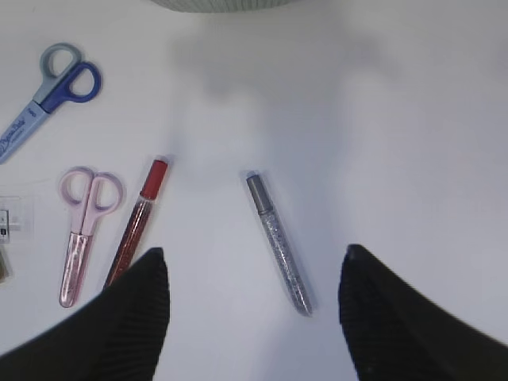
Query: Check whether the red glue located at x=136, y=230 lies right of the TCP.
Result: no
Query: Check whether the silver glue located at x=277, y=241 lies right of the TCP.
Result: yes
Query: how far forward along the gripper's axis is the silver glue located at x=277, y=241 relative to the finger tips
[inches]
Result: 6.9 inches along the approach axis.
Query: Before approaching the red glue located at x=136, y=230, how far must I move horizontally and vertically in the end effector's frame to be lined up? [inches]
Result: Move the gripper 3.7 inches left and 4.2 inches down.
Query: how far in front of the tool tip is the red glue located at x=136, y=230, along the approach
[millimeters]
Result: 185 millimeters along the approach axis.
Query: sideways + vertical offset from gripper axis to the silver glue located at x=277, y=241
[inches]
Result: It's 1.0 inches right and 4.5 inches down.
